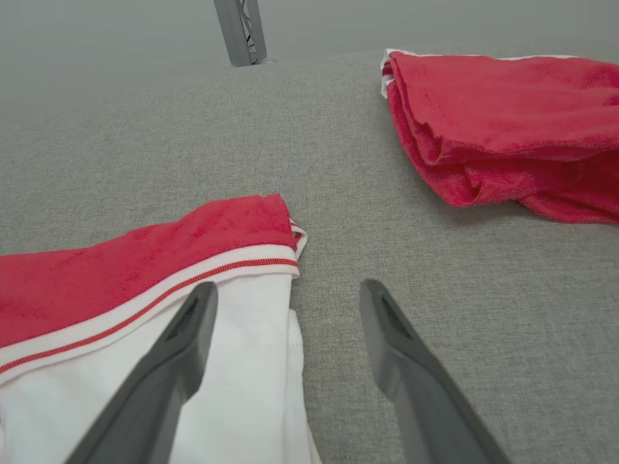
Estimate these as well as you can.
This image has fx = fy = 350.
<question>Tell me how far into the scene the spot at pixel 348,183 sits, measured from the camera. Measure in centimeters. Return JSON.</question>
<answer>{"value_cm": 22.7}</answer>
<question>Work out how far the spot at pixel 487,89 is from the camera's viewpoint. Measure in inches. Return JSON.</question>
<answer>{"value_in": 8.7}</answer>
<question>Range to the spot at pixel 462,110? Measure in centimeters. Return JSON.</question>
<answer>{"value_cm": 20.1}</answer>
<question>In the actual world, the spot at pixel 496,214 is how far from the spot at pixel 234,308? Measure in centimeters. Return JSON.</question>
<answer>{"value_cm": 15.5}</answer>
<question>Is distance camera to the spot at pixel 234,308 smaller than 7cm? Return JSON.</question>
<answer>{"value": false}</answer>
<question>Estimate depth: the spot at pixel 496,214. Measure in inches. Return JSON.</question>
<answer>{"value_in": 8.2}</answer>
